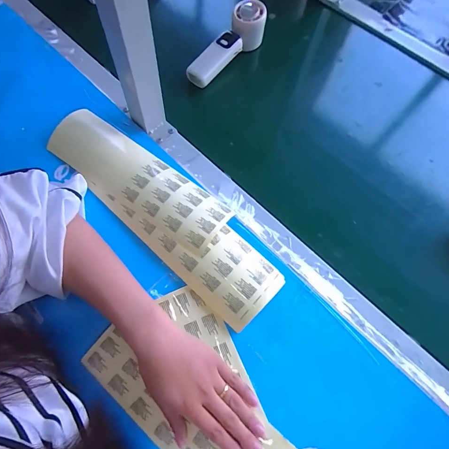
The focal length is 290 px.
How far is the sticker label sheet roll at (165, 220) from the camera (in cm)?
40.9
